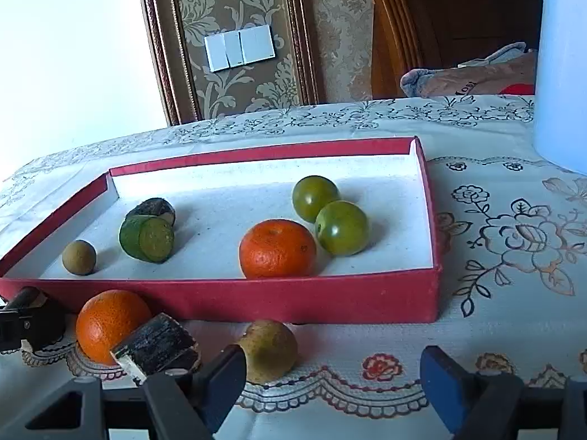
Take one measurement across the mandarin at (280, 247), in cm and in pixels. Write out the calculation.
Real size ≈ 4.5 cm
Edge pixels: (239, 249), (318, 247)
Apparent size = √((318 − 239)² + (249 − 247)²) = 79 px
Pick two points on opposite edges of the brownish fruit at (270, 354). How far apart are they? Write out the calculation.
Real size ≈ 2.8 cm
Edge pixels: (262, 319), (276, 380)
Apparent size = √((276 − 262)² + (380 − 319)²) = 63 px
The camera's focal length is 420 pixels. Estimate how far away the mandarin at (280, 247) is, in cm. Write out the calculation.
Depth = focal length × real size ÷ apparent size = 420 × 4.5 ÷ 79 = 23.9 cm
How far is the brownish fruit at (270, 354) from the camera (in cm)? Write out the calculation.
Depth = focal length × real size ÷ apparent size = 420 × 2.8 ÷ 63 = 18.7 cm
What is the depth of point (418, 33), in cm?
110.9
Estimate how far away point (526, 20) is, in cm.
145.3
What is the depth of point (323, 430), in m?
0.16
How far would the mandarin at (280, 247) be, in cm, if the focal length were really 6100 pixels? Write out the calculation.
Depth = focal length × real size ÷ apparent size = 6100 × 4.5 ÷ 79 = 347.5 cm
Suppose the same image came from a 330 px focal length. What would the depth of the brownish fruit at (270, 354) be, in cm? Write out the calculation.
Depth = focal length × real size ÷ apparent size = 330 × 2.8 ÷ 63 = 14.7 cm
